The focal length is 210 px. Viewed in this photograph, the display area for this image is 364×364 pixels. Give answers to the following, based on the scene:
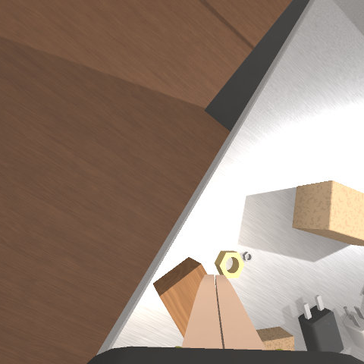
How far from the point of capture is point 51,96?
1.043 meters

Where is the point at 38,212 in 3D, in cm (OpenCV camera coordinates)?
(-60.5, 13.0, 95.6)

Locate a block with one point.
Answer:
[180, 290]

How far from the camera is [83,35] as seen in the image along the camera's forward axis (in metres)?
1.132

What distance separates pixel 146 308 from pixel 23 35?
4.478ft

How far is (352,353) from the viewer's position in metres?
0.257

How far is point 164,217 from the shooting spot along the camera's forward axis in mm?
1098

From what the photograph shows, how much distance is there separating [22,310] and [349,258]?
3.709ft

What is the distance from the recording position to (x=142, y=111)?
1155mm

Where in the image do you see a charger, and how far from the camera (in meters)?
[320, 328], 0.221 meters

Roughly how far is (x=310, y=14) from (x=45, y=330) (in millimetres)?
1296

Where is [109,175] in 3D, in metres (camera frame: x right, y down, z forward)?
(-0.345, -0.032, 1.058)

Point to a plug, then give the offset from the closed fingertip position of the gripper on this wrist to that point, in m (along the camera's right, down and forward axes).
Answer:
[363,331], offset (0.197, 0.115, 0.089)

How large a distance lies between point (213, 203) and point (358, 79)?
373 millimetres

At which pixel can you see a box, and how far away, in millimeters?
[344, 214], 220 millimeters

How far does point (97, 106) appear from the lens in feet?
3.590

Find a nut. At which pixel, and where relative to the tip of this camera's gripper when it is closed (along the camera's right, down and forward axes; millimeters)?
(235, 265), offset (36, 24, 79)

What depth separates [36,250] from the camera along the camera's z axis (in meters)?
0.933

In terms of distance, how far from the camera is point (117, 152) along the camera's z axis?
1086mm
